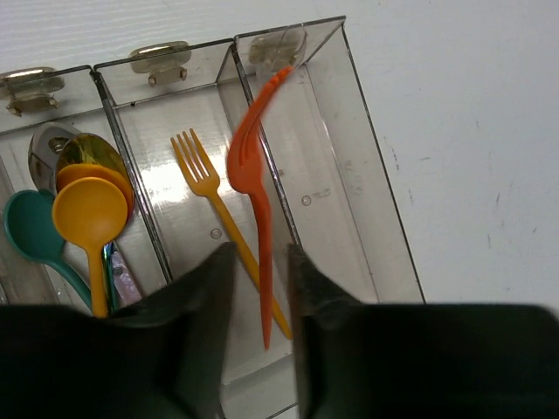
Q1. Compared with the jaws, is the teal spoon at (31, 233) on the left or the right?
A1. left

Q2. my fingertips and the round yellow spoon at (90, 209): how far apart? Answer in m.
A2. 0.122

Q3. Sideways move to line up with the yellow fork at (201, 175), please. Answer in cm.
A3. 4.8 to the left

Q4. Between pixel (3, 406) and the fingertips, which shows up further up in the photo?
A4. the fingertips

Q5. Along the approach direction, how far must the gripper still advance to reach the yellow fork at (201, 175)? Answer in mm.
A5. 99

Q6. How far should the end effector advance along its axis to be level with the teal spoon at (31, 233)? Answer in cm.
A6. 3.6

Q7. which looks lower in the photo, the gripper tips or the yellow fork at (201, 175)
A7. the gripper tips

